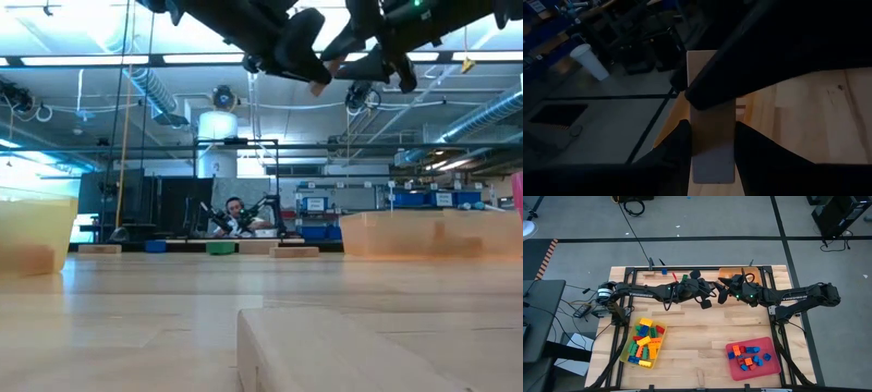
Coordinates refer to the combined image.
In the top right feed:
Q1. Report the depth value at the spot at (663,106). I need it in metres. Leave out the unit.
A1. 1.96

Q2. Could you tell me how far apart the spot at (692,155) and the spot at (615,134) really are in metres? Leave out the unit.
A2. 2.09

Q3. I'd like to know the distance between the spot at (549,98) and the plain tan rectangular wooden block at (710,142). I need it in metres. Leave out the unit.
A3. 4.54

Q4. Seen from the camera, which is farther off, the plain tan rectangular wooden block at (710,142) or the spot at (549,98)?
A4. spot at (549,98)

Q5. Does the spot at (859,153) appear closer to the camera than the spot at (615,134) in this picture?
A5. yes

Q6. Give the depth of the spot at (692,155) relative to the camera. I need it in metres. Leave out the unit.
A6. 0.10

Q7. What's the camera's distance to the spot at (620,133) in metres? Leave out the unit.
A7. 1.93

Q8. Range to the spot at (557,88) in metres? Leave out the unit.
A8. 3.75

